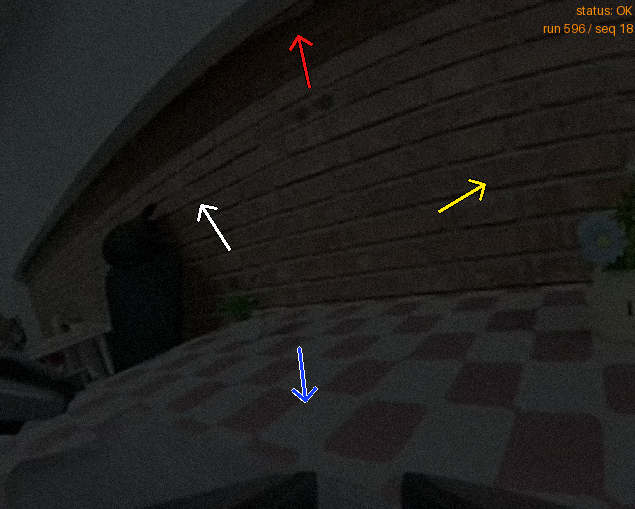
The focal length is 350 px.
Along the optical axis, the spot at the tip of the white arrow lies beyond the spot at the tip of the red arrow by 32 cm.
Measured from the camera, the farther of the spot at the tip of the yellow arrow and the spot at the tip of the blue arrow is the spot at the tip of the yellow arrow.
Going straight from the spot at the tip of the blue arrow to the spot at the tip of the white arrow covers 87 cm.
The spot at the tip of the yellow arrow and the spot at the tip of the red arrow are 54 cm apart.
